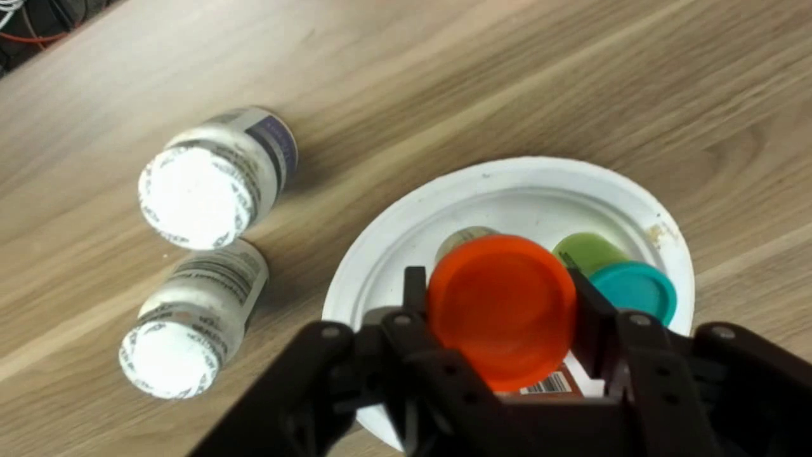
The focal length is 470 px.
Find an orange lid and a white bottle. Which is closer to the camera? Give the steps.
Orange lid: pixel (500, 299), depth ≈ 15.2 cm
White bottle: pixel (184, 338), depth ≈ 18.8 cm
Depths: 15.2 < 18.8
Closer to the camera: orange lid
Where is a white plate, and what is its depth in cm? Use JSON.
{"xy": [542, 198], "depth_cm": 25.2}
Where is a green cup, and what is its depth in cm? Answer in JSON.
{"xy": [585, 251], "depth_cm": 24.8}
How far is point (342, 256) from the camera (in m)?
0.27
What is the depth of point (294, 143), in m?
0.24
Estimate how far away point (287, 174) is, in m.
0.21
